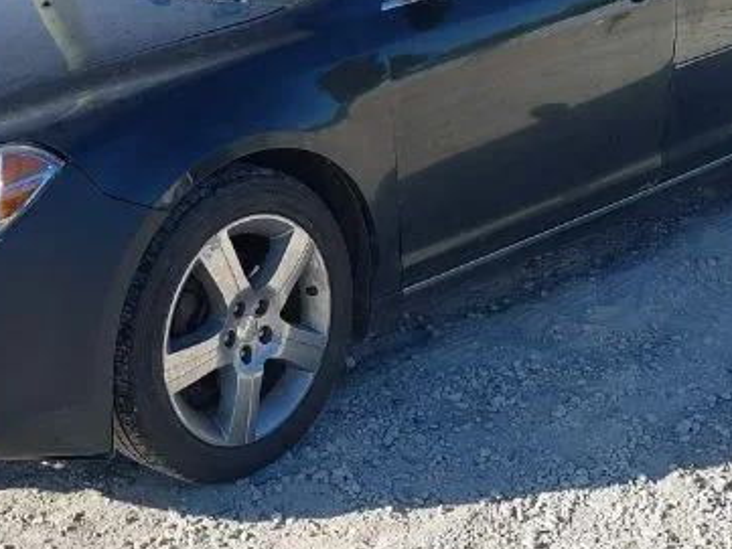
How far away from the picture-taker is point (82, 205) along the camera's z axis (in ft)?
9.54

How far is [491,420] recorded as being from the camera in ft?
12.4

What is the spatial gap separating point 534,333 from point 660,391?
18.6 inches

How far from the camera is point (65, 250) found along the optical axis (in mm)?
2892

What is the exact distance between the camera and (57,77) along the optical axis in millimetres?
3112

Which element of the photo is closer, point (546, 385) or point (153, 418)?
point (153, 418)

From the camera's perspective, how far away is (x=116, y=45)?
10.7ft

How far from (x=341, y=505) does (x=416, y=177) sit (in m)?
0.88

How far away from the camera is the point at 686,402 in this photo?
3929 mm

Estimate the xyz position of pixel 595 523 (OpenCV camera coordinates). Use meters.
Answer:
(0.52, 0.56, 3.36)

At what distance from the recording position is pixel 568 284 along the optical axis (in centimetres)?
472

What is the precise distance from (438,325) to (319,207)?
1.05 meters

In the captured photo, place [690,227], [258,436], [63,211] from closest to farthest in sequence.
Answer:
[63,211] → [258,436] → [690,227]

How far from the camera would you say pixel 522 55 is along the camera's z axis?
3.93m

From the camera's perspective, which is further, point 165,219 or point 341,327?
point 341,327

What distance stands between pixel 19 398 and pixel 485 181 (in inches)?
60.1

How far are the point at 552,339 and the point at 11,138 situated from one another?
6.40 feet

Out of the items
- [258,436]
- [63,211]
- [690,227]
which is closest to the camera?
[63,211]

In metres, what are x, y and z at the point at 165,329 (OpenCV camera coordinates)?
(-0.45, 0.12, 3.14)

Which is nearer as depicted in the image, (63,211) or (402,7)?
(63,211)

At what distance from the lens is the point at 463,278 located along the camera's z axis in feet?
13.0

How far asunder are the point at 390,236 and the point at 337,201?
19cm

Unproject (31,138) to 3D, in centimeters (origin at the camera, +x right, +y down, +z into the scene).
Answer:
(-71, -29, 291)
